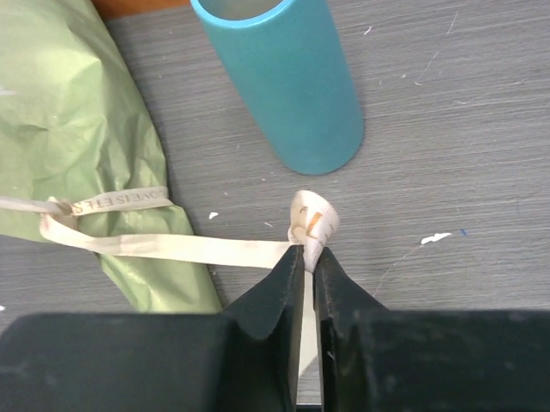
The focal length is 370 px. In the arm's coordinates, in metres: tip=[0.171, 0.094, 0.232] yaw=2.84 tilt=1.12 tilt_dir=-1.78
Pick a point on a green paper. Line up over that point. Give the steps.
Green paper: at (57, 138)
Where the gripper would land: (355, 281)
Error right in the picture ≈ -0.287 m
Error up in the picture ≈ 0.141 m
Picture right, in the arm's axes = (cos(yaw), sin(yaw)) = (cos(2.84), sin(2.84)) = (-0.955, 0.297)
Picture up, in the arm's axes = (-sin(yaw), cos(yaw)) = (-0.297, -0.955)
Move = error right * picture right + error up * picture up = -0.287 * (-0.955, 0.297) + 0.141 * (-0.297, -0.955) = (0.232, -0.220) m
Target = tip + move = (0.171, 0.094) + (0.232, -0.220) = (0.403, -0.126) m
Length of the move = sqrt(0.232^2 + (-0.220)^2) = 0.320 m
Already lined up (within 0.02 m)? 0.320 >= 0.02, so no
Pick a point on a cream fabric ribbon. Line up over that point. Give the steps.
Cream fabric ribbon: at (256, 255)
Where the gripper would land: (355, 281)
Error right in the picture ≈ -0.101 m
Error up in the picture ≈ 0.028 m
Picture right, in the arm's axes = (cos(yaw), sin(yaw)) = (cos(2.84), sin(2.84)) = (-0.955, 0.297)
Picture up, in the arm's axes = (-sin(yaw), cos(yaw)) = (-0.297, -0.955)
Move = error right * picture right + error up * picture up = -0.101 * (-0.955, 0.297) + 0.028 * (-0.297, -0.955) = (0.088, -0.057) m
Target = tip + move = (0.171, 0.094) + (0.088, -0.057) = (0.259, 0.037) m
Length of the move = sqrt(0.088^2 + (-0.057)^2) = 0.105 m
Already lined up (within 0.02 m)? 0.105 >= 0.02, so no
